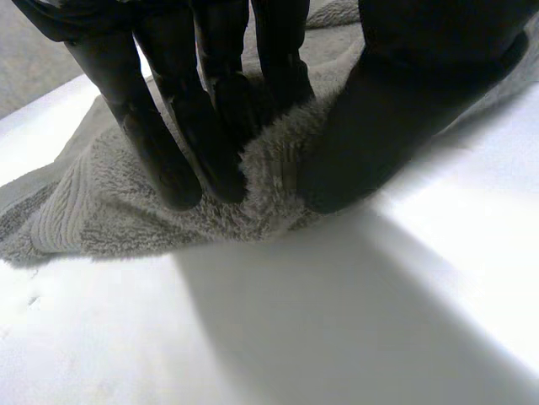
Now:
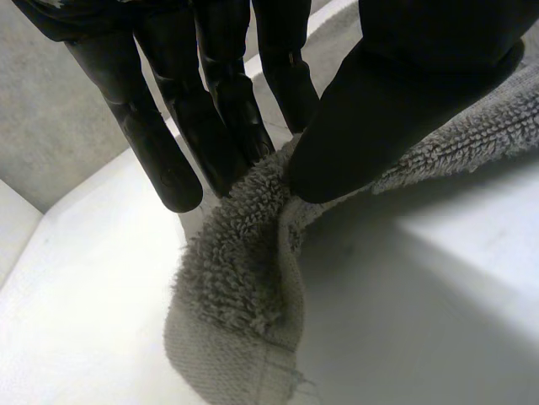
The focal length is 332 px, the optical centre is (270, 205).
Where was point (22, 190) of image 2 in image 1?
out of view
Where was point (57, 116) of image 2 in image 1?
out of view
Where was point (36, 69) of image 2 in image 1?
out of view
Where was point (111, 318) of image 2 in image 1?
out of view
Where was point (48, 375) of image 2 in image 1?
out of view
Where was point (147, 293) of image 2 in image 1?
out of view
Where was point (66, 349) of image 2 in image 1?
out of view
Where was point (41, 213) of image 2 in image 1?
out of view
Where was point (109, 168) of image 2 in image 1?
out of view
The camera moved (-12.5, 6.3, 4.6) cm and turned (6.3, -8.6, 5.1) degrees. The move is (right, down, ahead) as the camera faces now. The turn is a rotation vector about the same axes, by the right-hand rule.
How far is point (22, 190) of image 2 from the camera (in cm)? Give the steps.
In image 1: out of view, so can't triangulate
Depth ≈ 60.4 cm
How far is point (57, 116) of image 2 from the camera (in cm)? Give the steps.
In image 1: out of view, so can't triangulate
Depth ≈ 58.4 cm
